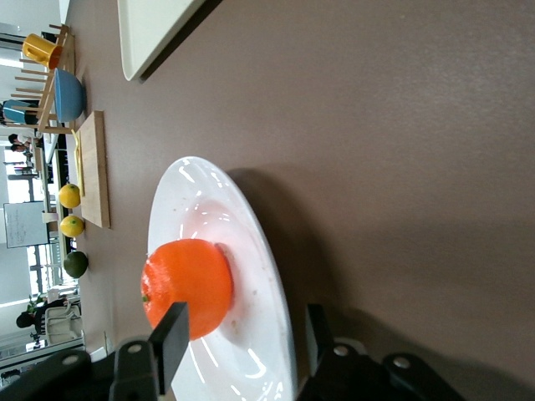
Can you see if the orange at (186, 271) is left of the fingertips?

Yes

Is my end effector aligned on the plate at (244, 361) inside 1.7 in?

No

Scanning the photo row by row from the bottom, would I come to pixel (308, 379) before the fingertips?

Yes

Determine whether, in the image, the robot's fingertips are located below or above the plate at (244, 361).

Above

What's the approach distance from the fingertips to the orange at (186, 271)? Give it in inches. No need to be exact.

2 in

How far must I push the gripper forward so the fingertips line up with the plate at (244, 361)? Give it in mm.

66 mm

